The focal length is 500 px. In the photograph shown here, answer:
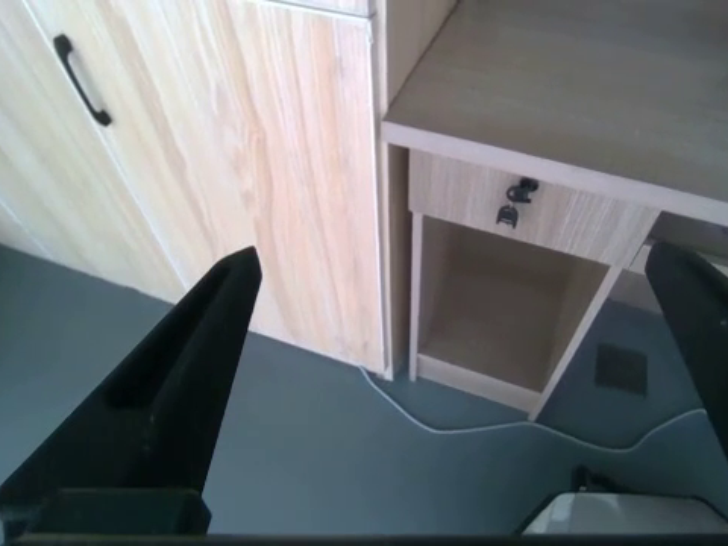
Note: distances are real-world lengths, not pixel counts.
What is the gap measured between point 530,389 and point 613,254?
46.1 centimetres

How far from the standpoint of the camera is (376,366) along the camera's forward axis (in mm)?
1050

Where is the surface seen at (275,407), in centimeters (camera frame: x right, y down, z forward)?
(-19.8, 30.6, 114.2)

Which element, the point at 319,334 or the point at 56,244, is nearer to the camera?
the point at 319,334

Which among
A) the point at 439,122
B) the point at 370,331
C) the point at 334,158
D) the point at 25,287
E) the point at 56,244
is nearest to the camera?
the point at 439,122

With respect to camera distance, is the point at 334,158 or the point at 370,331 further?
the point at 370,331

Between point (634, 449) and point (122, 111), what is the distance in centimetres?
113.8

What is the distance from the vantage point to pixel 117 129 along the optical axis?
0.755m

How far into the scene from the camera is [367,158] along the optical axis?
611mm

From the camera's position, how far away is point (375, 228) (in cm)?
70.3

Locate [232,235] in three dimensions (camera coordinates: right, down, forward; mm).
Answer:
(-219, -62, 862)

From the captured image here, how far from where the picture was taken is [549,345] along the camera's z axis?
3.372 ft

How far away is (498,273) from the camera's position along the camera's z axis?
1.151 m

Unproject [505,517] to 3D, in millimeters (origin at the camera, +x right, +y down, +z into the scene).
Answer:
(284, 490, 961)

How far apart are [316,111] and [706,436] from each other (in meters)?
1.059

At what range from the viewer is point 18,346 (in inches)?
50.52

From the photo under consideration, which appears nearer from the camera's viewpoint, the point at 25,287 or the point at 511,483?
the point at 511,483

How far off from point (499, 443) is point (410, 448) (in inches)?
7.65

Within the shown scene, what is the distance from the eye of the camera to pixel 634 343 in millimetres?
1152

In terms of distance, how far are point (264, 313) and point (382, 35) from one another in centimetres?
67.4

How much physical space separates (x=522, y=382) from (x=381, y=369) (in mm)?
293

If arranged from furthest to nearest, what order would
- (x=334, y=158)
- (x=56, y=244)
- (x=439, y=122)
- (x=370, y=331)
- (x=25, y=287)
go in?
(x=25, y=287) → (x=56, y=244) → (x=370, y=331) → (x=334, y=158) → (x=439, y=122)

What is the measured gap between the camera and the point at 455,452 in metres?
1.046
